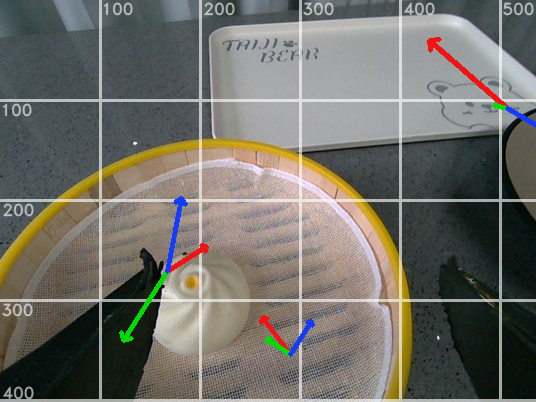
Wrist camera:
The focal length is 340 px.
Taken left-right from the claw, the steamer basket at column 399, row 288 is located 57 mm right.
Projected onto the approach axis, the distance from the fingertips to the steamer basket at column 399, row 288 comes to 46 mm.
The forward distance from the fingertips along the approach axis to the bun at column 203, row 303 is 41 mm.
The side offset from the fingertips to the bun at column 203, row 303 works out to 40 mm left.
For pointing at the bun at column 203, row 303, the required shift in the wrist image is down.
